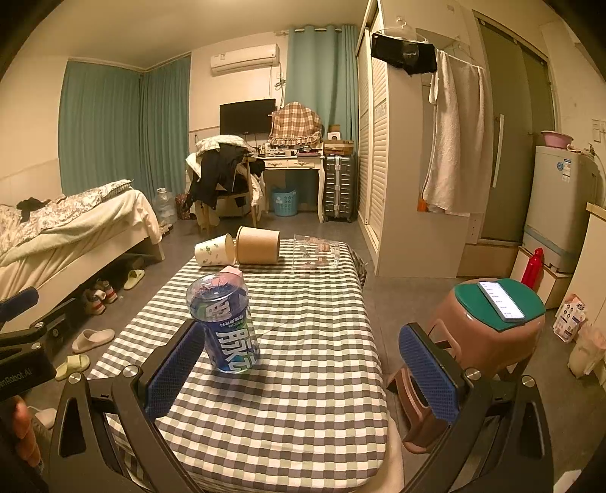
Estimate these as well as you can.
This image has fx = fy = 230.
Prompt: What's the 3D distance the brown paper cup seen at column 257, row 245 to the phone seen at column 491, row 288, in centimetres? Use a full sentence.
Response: The phone seen at column 491, row 288 lies at a distance from the brown paper cup seen at column 257, row 245 of about 58.8 cm.

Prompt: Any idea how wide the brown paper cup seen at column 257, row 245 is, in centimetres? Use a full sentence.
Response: Edge to edge, the brown paper cup seen at column 257, row 245 spans 9.2 cm.

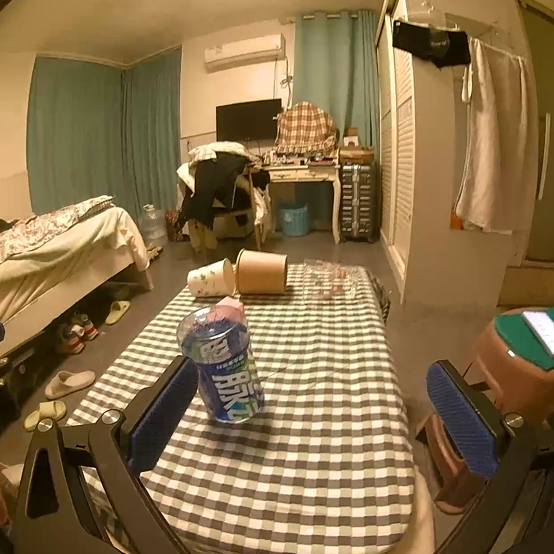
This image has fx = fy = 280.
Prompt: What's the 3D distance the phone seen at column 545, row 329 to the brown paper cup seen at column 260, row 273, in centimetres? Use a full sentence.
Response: The brown paper cup seen at column 260, row 273 lies at a distance from the phone seen at column 545, row 329 of about 58.8 cm.

